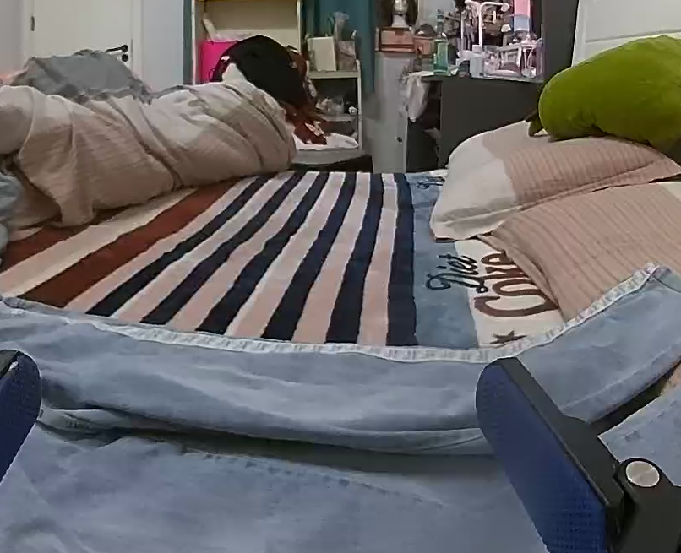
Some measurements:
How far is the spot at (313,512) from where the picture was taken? In camera coordinates, the spot at (313,512) has a depth of 296 millimeters.
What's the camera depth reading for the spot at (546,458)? The photo places the spot at (546,458) at a depth of 93 millimeters.
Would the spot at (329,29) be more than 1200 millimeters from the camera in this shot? Yes
